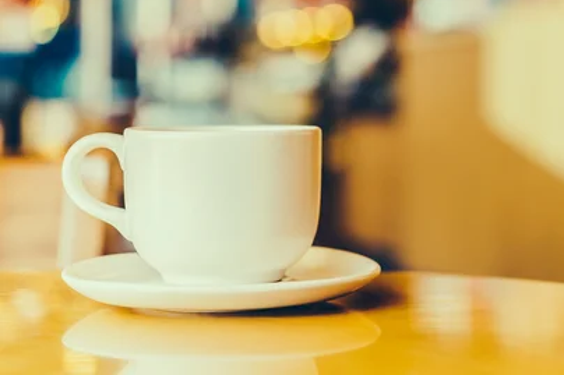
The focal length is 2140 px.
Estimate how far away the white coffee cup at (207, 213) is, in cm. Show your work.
Opposite edges: (62, 184), (320, 184)
True size ≈ 11.2 cm
Size in the image = 320 - 62 = 258 px
Distance = focal length × true size / size in the image = 2140 × 11.2 / 258 = 92.9 cm
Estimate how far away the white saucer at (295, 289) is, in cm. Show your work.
Opposite edges: (67, 283), (380, 273)
True size ≈ 13.5 cm
Size in the image = √((380 - 67)² + (283 - 273)²) = 313 px
Distance = focal length × true size / size in the image = 2140 × 13.5 / 313 = 92.3 cm
